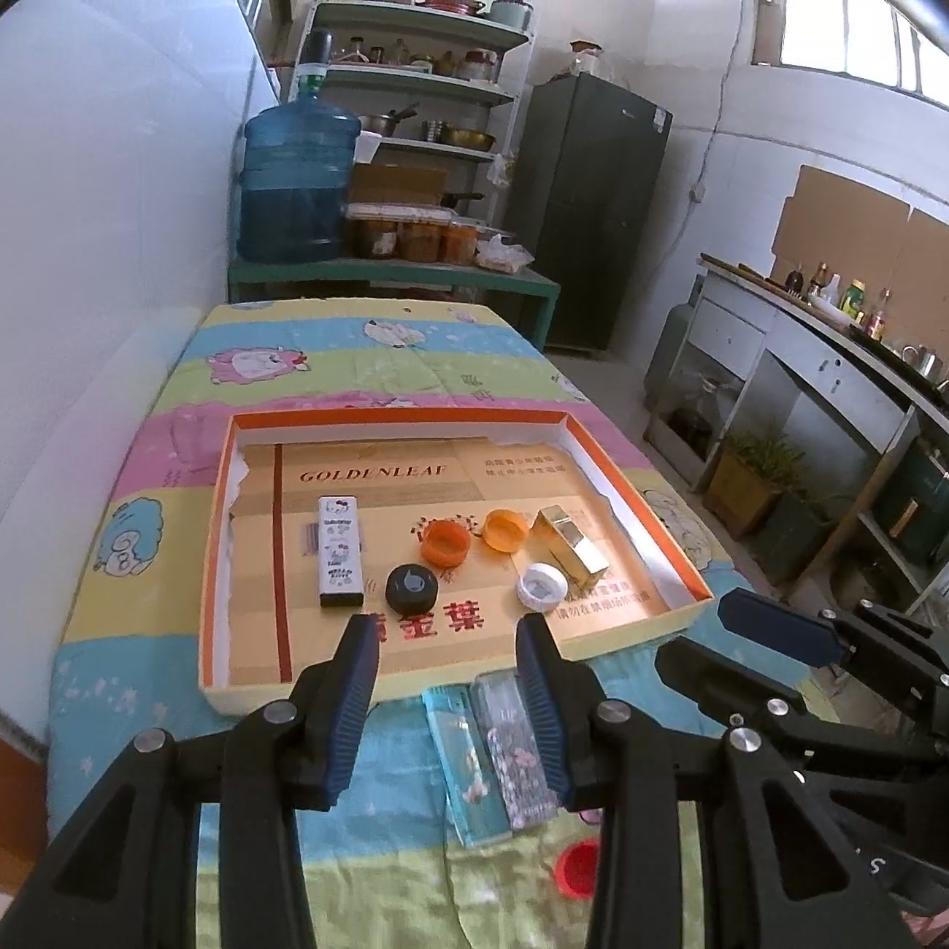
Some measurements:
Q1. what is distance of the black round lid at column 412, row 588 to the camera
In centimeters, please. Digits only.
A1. 25.0

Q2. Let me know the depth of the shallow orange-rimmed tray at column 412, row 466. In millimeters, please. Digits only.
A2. 354

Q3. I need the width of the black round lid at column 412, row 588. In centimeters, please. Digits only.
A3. 2.9

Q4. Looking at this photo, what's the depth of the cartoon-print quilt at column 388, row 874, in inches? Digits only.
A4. 5.6

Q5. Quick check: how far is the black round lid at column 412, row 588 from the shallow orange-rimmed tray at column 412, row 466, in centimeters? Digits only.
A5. 13.1

